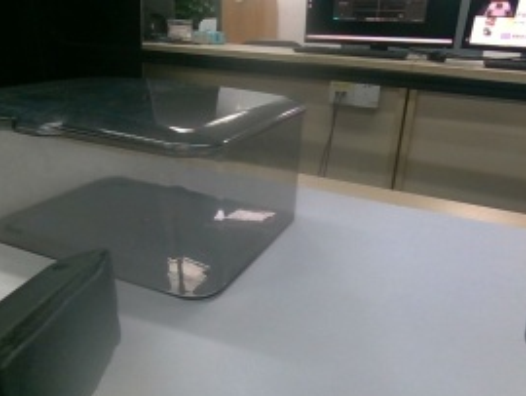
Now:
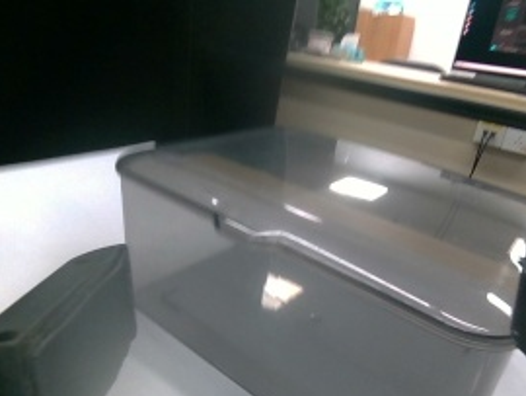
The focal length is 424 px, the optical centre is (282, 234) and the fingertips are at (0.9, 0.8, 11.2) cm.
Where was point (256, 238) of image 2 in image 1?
[43, 131]
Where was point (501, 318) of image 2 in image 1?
[213, 135]
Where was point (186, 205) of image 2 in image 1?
out of view
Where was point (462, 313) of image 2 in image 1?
[181, 138]
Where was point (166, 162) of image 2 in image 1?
out of view
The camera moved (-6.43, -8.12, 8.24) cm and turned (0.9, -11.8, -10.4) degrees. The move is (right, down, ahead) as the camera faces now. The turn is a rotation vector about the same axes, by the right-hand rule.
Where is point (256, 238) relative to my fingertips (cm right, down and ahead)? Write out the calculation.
Same point in image 1: (43, 131)
Lens distortion: small
Corrected for the turn = (43, 131) rotated by (-0.9, 11.8, 10.4) degrees = (167, 116)
Disparity in y = 116 − 238 = -122 px
Pixels from centre = 116 − 234 = -118 px
Depth = (focal length × move down − pixels from centre × move ahead) ÷ disparity = (424 × (-8.12) − (-118) × 8.24) ÷ (-122) = (-3442.88 − (-972.32)) ÷ (-122) = -2470.56 ÷ (-122) = 20.3 cm
Right of the camera = (x − centre x) × depth ÷ focal length = (256 − 282) × 20.3 ÷ 424 = -1.2 cm
Down from the camera = (y − centre y) × depth ÷ focal length = (238 − 234) × 20.3 ÷ 424 = 0.2 cm
From the fingertips = (right, down, depth) − fingertips = (-1.2, 0.2, 20.3) − (0.9, 0.8, 11.2) = (-2.1, -0.6, 9.1) cm
Would closing now pinch that exact spot? no
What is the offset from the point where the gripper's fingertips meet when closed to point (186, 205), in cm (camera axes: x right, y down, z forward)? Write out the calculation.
Same point in image 1: out of view, so can't triangulate
Estimated depth ≈ 22.8 cm
Right of the camera = (x − centre x) × depth ÷ focal length = (186 − 282) × 22.8 ÷ 424 = -5.2 cm
Down from the camera = (y − centre y) × depth ÷ focal length = (205 − 234) × 22.8 ÷ 424 = -1.6 cm
From the fingertips = (right, down, depth) − fingertips = (-5.2, -1.6, 22.8) − (0.9, 0.8, 11.2) = (-6.1, -2.4, 11.6) cm
Would closing now pinch that exact spot? no
